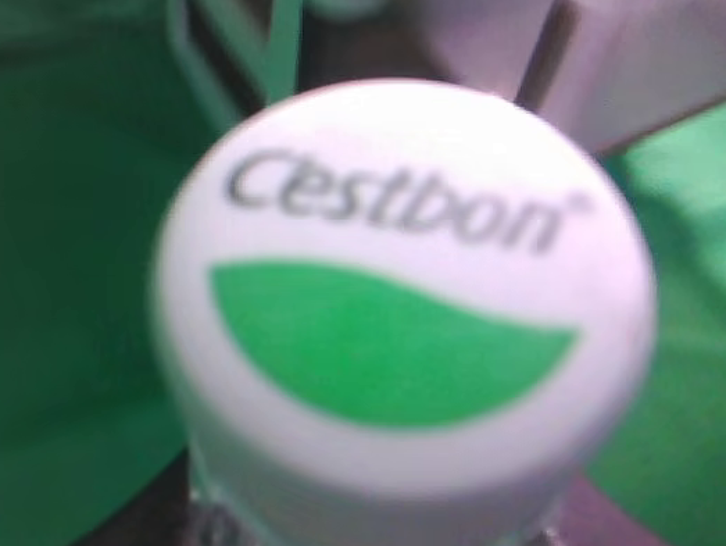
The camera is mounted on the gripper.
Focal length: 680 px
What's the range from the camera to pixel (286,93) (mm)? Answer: I'd say 433mm.
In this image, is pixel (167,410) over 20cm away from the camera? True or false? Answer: true
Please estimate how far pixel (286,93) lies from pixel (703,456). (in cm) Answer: Close to 36.0cm.
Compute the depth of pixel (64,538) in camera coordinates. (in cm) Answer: It's 37.2cm away.
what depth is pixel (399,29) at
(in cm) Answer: 43.0cm.
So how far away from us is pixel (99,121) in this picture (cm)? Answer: Its depth is about 53.8cm.
